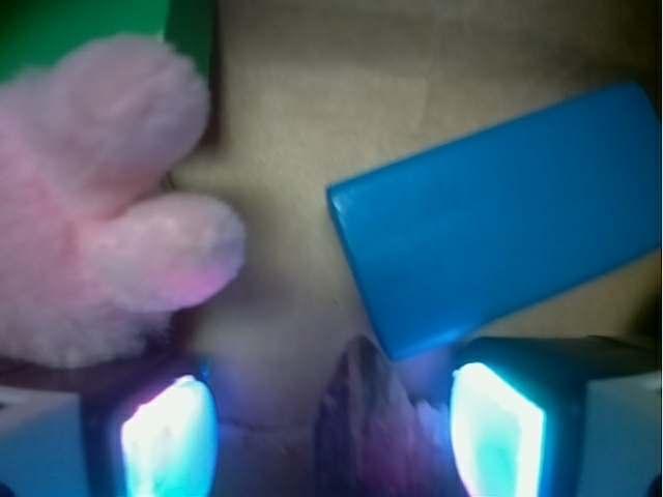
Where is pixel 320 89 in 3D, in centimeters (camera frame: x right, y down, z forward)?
(0.1, -3.3, 6.7)

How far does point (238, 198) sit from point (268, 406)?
4.1 cm

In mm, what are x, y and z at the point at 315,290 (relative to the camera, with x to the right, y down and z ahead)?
(0, 7, 66)

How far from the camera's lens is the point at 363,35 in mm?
64

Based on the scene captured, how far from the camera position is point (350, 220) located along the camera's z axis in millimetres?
52

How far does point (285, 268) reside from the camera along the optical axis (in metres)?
0.067

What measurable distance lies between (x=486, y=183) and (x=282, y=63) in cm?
4.5

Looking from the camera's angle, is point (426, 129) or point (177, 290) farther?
point (426, 129)

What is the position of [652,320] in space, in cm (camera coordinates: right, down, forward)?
(7.2, 1.4, 6.5)

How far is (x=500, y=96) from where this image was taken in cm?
6.7

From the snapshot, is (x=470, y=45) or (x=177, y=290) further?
(x=470, y=45)

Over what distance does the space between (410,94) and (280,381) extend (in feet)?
0.203

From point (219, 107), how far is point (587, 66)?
75 mm

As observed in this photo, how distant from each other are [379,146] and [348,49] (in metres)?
0.020

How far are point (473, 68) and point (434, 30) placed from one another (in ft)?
0.036

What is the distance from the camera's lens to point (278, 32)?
65mm

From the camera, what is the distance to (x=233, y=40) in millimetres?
66

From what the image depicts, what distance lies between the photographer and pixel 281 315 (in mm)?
66

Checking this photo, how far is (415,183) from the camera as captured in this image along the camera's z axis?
2.07 inches

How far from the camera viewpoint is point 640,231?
0.172 ft

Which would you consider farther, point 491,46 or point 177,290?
point 491,46
